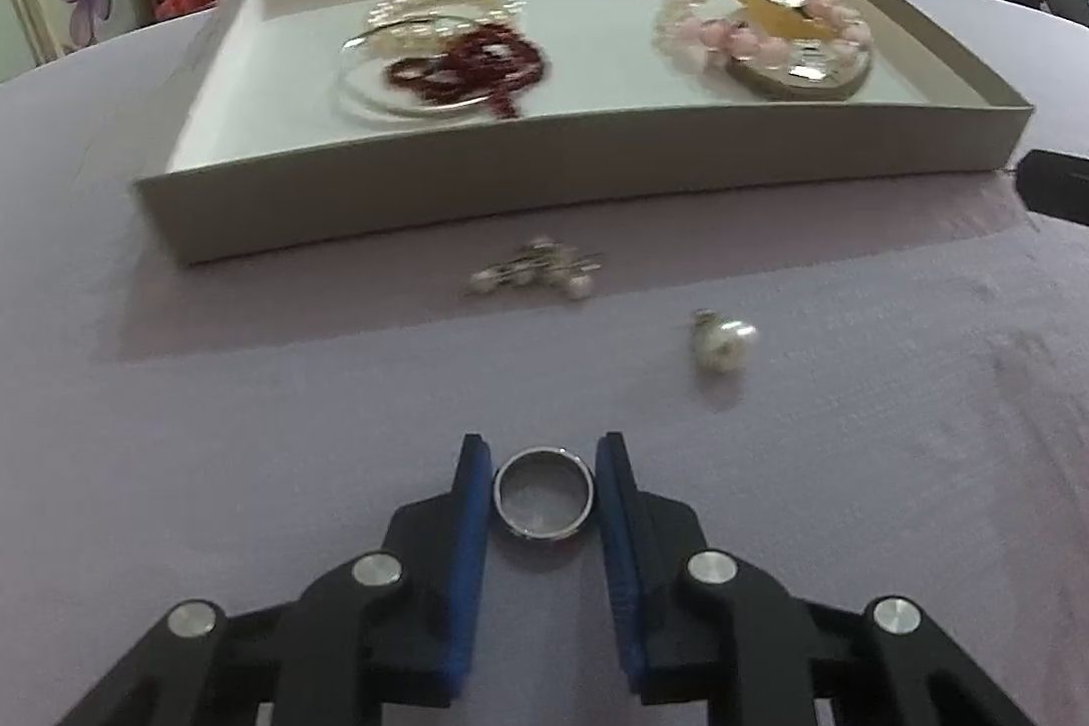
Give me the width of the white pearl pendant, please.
1.5 centimetres
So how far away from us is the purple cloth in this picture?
12.1 centimetres
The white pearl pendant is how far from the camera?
14.1 centimetres
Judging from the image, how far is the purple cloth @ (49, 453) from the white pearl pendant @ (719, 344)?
17.8 centimetres
